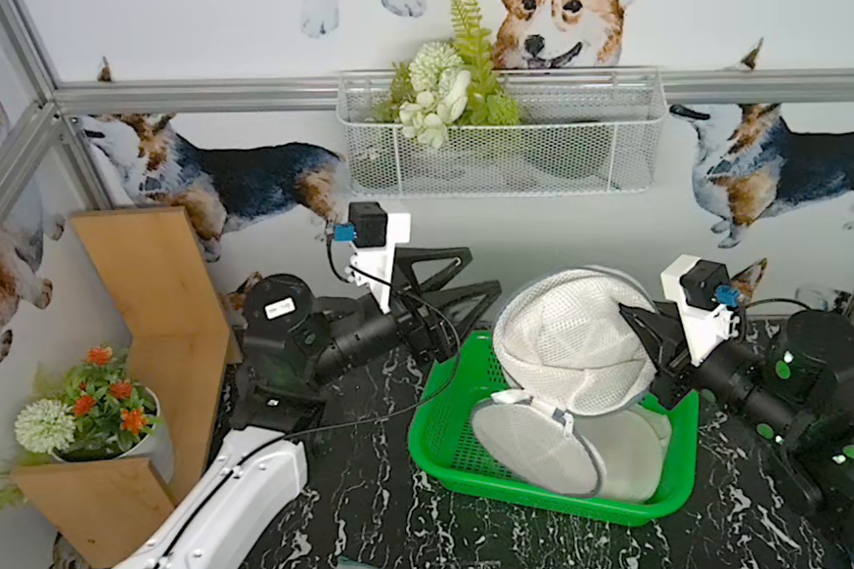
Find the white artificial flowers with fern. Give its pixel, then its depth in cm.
(442, 87), 80.6 cm
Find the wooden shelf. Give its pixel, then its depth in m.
(158, 279), 1.050 m
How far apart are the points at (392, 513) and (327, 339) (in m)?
0.445
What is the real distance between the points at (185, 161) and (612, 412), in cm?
72.2
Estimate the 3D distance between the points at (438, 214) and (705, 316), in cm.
61.1
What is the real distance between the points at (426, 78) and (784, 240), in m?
0.650
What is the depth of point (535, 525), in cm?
99.8
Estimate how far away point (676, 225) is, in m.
1.144
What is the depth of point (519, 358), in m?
0.684
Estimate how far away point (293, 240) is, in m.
1.142
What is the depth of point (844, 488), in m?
0.552
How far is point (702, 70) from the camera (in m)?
0.955
